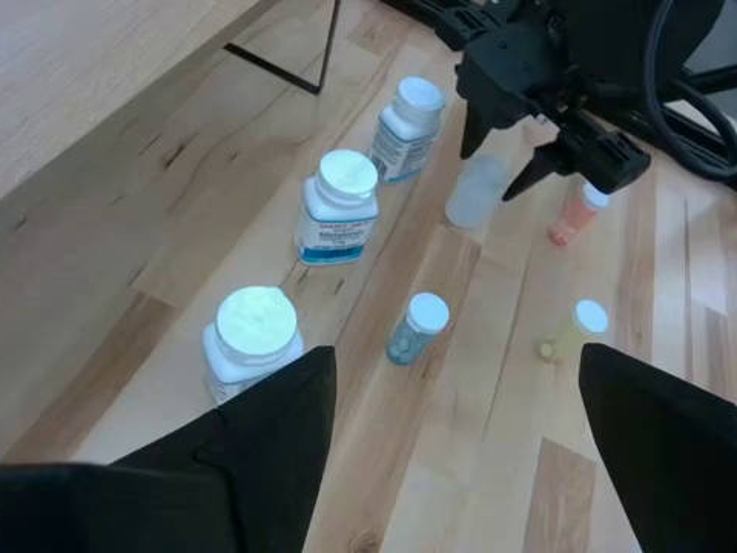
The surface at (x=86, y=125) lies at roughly 21.3 centimetres from the camera.
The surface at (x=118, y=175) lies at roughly 38.5 centimetres from the camera.
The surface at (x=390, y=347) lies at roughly 35.2 centimetres from the camera.
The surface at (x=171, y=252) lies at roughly 36.1 centimetres from the camera.
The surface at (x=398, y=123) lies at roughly 40.2 centimetres from the camera.
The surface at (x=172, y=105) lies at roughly 43.5 centimetres from the camera.
